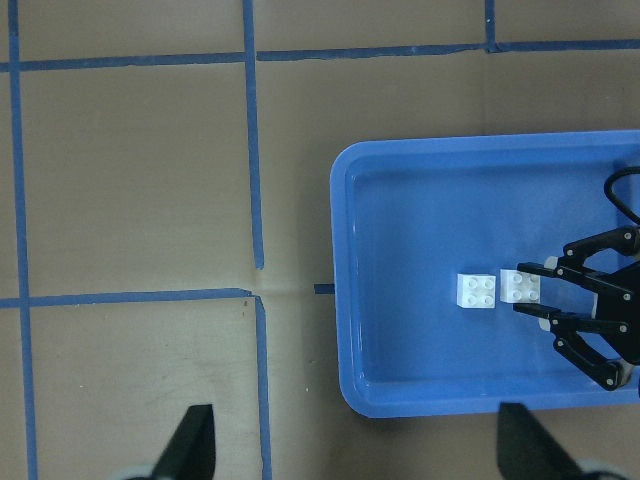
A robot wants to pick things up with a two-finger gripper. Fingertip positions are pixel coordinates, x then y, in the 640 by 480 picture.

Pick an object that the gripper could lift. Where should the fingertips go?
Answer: [[448, 321], [495, 257]]

